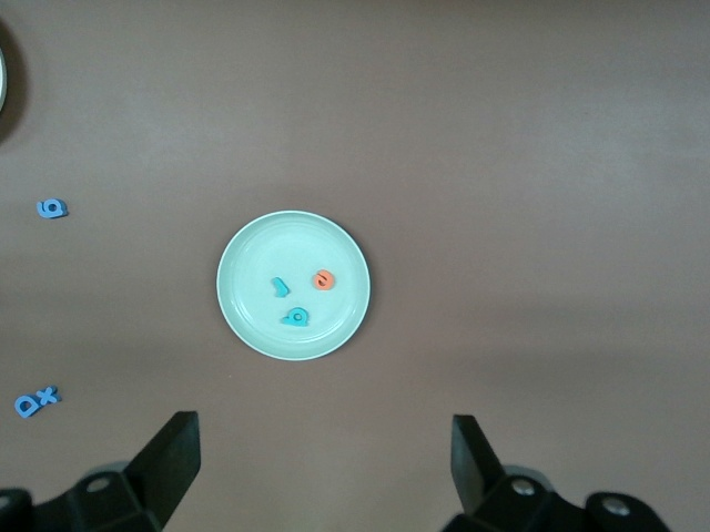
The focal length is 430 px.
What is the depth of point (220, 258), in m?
0.579
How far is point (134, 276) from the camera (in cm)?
58.6
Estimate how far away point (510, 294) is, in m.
0.578
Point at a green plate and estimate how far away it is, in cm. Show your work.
Pixel: (244, 299)
Endpoints: (216, 285), (371, 285)
Span in the image = 371 - 216 = 155 px
True span ~ 20.1 cm
Distance from the camera = focal length * true span / span in the image = 430 * 20.1 / 155 = 55.8 cm
